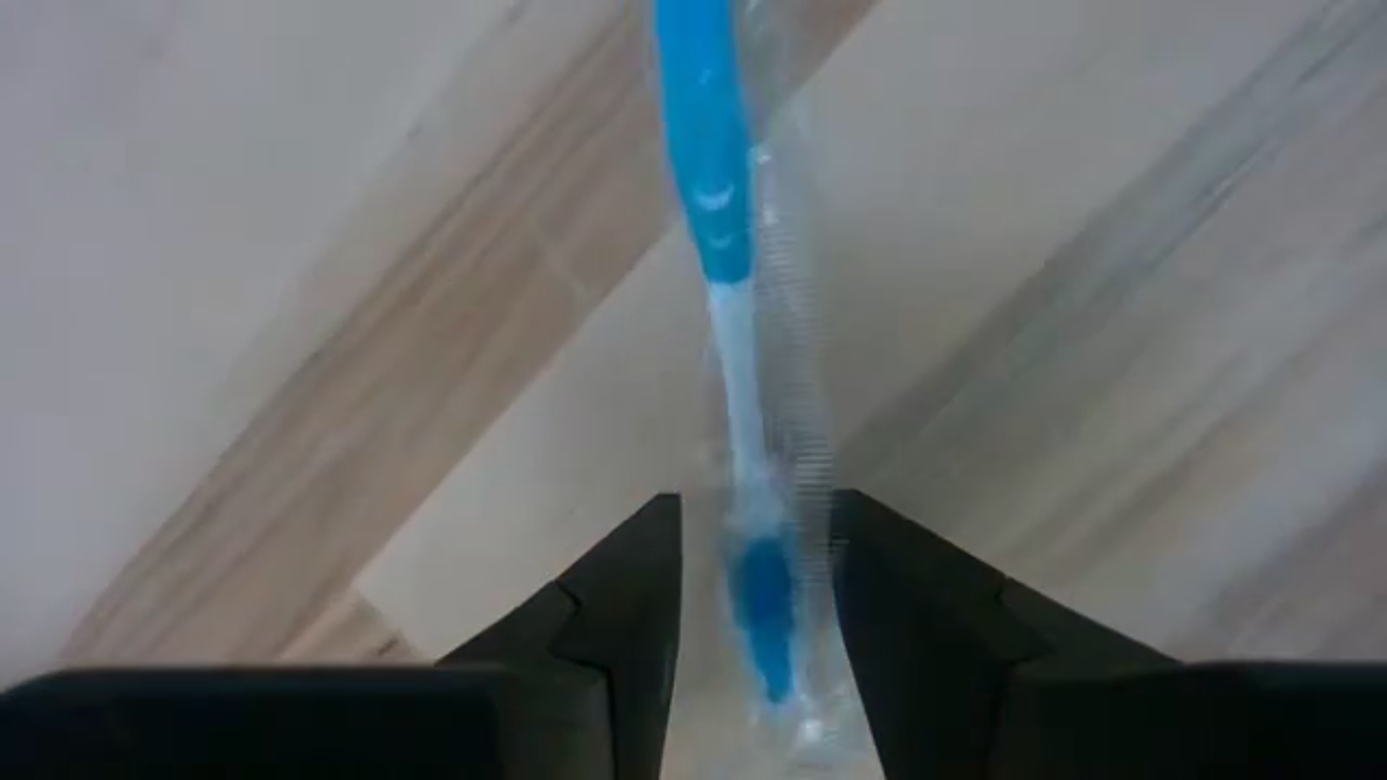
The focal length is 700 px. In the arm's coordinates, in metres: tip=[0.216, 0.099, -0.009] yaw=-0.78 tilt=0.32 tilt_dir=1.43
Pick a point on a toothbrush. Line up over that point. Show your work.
Toothbrush: at (705, 118)
Where the gripper would land: (765, 513)
Gap right in the picture ≈ -0.009 m
Gap up in the picture ≈ 0.060 m
Picture right, in the arm's axes = (cos(yaw), sin(yaw)) = (cos(-0.78), sin(-0.78)) = (0.711, -0.703)
Picture up, in the arm's axes = (-sin(yaw), cos(yaw)) = (0.703, 0.711)
Move = gap right × picture right + gap up × picture up = -0.009 × (0.711, -0.703) + 0.060 × (0.703, 0.711) = (0.036, 0.049) m
Goal = tip + move = (0.216, 0.099) + (0.036, 0.049) = (0.252, 0.148) m
Distance to move = √(0.036² + 0.049²) = 0.061 m
Lined up before the move (within 0.02 m)? 0.061 ≥ 0.02, so no
